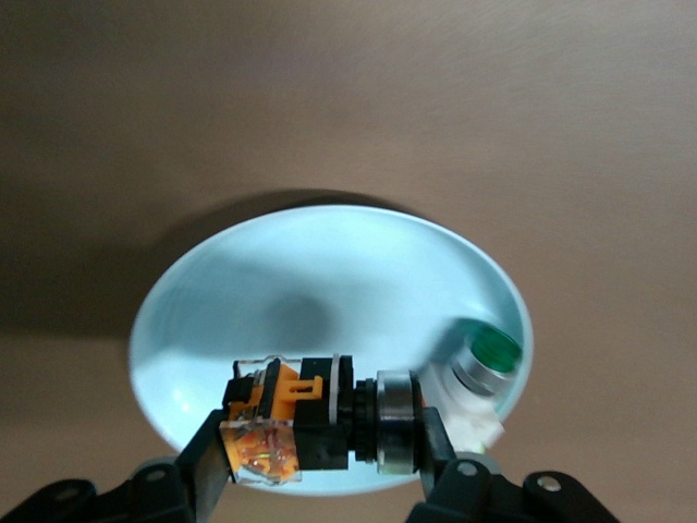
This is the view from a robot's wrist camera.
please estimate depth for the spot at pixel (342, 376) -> 14.9 cm
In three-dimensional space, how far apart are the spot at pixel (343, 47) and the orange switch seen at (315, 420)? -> 12.1 cm
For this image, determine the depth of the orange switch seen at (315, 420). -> 13.4 cm
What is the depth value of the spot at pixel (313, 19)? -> 13.3 cm
